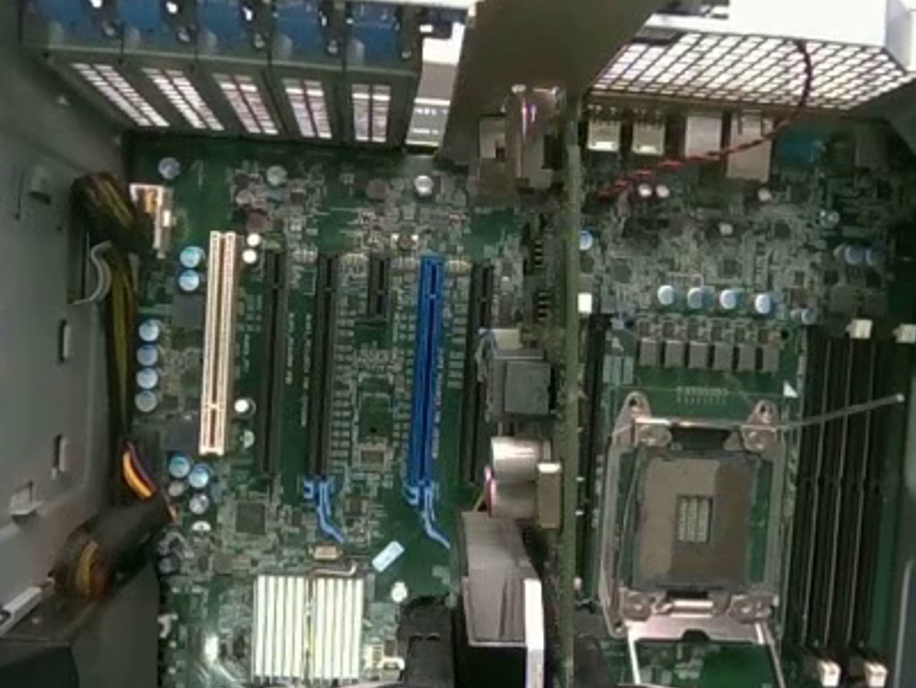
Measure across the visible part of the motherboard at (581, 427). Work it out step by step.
Physical size ≈ 31.6 cm
Endpoints: (133, 432), (898, 425)
Apparent size = √((898 - 133)² + (432 - 425)²) = 765 px
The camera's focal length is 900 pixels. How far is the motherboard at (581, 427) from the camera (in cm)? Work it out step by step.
Distance from the camera = focal length × physical size / apparent size = 900 × 31.6 / 765 = 37.2 cm
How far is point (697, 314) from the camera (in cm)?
37.1
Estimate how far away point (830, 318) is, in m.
0.376
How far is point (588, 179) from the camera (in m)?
0.362
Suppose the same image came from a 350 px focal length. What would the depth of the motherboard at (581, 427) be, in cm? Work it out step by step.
Distance from the camera = focal length × physical size / apparent size = 350 × 31.6 / 765 = 14.5 cm
